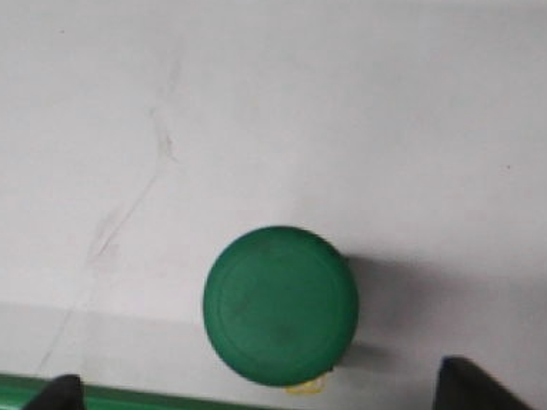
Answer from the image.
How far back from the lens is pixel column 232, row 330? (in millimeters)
169 mm.
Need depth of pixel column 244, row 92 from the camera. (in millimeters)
262 mm.
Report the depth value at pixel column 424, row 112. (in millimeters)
253 mm.
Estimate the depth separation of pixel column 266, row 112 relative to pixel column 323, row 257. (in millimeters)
89 mm.
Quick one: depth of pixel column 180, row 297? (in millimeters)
249 mm.
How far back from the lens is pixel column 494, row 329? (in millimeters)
237 mm.
